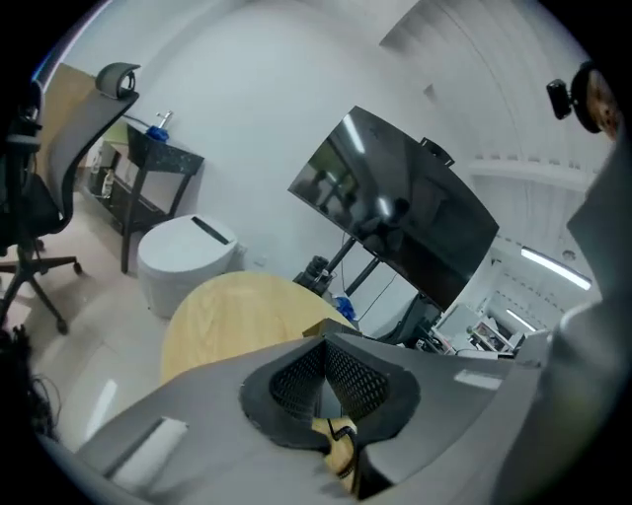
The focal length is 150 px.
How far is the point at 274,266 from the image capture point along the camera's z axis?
45.23 inches

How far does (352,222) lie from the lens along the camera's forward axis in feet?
2.437

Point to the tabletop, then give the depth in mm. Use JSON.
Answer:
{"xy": [231, 310], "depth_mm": 255}

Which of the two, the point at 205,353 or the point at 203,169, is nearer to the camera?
the point at 205,353

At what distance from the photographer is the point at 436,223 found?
0.658m

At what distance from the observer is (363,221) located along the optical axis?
2.401 ft

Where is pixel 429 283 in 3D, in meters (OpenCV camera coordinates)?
(0.612, 0.167, 0.705)

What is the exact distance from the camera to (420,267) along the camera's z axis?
0.708m

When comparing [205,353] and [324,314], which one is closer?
[205,353]

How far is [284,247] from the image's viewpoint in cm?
110.8

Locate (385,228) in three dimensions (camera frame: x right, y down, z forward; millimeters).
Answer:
(344, -129, 718)

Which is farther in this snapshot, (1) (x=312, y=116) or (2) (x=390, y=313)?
(2) (x=390, y=313)

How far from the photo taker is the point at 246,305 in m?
0.293

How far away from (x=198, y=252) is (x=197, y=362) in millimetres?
639

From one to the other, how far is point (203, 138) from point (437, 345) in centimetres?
290.6

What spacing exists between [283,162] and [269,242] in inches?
22.50

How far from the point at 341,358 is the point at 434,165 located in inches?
38.70

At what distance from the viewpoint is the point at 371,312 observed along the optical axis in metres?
1.637
